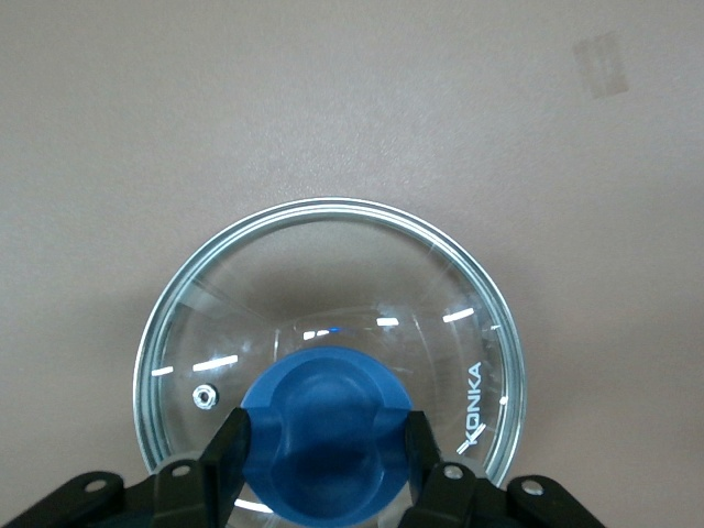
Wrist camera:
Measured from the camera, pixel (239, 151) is 19.9 cm away.
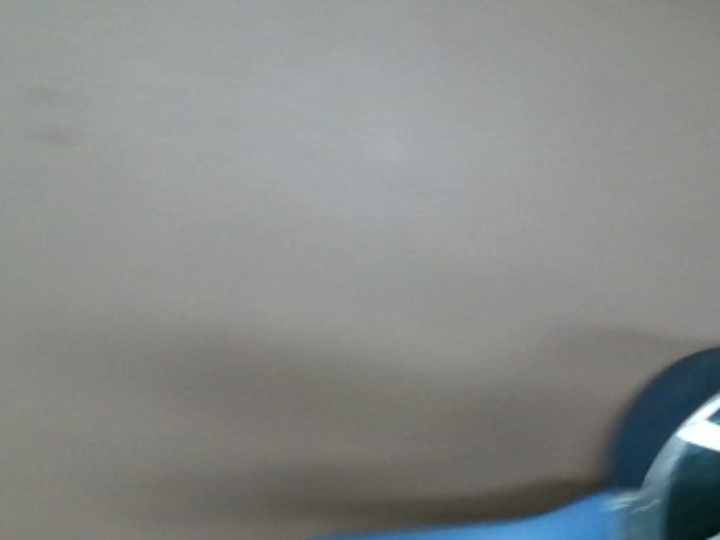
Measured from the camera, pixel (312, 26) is 44.7 cm away.
